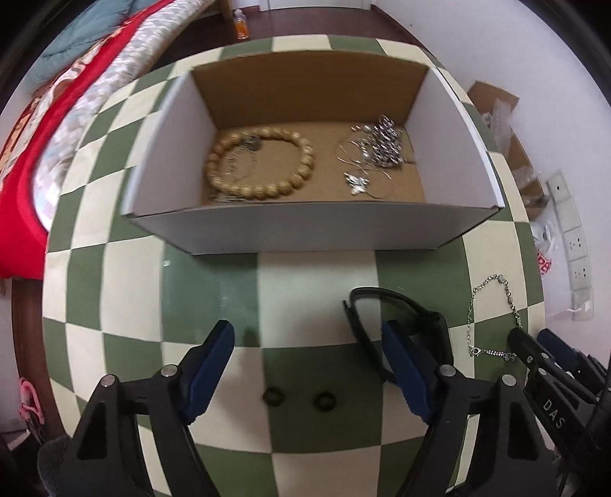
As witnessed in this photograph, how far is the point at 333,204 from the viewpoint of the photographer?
0.281ft

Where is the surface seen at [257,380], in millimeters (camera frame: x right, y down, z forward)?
(-32, 78, 135)

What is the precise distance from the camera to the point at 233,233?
115 millimetres

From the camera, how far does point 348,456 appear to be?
0.12m

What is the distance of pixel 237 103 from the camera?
15.2cm

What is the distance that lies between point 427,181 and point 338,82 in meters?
0.10

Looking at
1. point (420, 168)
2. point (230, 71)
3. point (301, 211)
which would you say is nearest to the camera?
point (301, 211)

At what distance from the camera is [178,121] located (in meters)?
0.12

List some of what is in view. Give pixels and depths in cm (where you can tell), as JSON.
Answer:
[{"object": "open cardboard box", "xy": [317, 229], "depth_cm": 11.4}, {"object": "checked table", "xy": [126, 306], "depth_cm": 14.6}, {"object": "silver chain bracelet", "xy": [492, 314]}, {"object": "wooden bead bracelet", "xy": [264, 164]}, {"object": "black smartwatch", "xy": [397, 310], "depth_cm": 14.4}]

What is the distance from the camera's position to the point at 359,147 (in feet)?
0.56

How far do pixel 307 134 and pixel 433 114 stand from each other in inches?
4.03

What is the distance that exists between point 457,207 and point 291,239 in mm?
87

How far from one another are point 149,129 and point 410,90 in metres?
0.26

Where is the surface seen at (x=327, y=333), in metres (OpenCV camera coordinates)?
(0.013, 0.047, 0.142)

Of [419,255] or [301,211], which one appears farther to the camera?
[419,255]

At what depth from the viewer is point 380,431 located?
0.12 metres

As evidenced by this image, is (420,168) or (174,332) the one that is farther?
(420,168)

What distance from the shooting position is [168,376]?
0.211 feet
